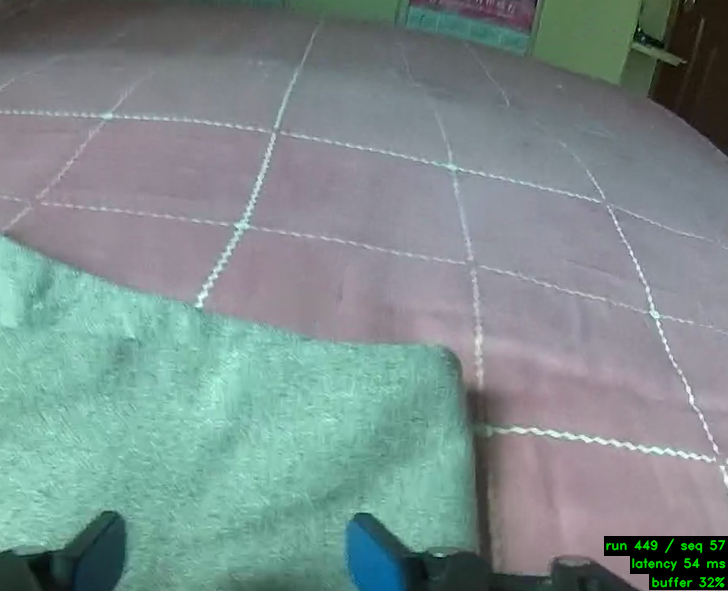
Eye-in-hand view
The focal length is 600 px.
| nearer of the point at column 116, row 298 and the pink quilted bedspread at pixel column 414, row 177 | the point at column 116, row 298 |
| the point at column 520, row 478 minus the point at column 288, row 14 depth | -89 cm |
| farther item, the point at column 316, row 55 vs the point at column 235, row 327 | the point at column 316, row 55 |
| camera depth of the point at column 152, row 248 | 34 cm |
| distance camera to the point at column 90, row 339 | 25 cm |
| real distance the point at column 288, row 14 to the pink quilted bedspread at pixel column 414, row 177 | 81 cm |
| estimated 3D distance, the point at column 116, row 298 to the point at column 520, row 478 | 21 cm |
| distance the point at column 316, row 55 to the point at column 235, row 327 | 68 cm |
